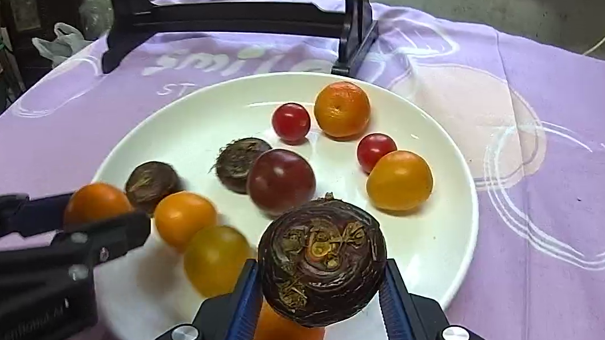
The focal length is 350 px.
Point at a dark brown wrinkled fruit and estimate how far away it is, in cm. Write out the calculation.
Location: (324, 250)
Opposite edges: (300, 206), (344, 319)
Apparent span = √((344 − 300)² + (319 − 206)²) = 121 px
Real span ≈ 4.0 cm
Distance from the camera = focal length × real span ÷ apparent span = 350 × 4.0 ÷ 121 = 11.6 cm
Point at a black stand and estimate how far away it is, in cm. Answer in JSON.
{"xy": [136, 18], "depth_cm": 43.3}
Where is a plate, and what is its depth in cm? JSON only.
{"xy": [146, 294], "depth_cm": 18.2}
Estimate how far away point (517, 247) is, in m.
0.200
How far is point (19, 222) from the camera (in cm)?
12.1
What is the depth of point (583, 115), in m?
0.283
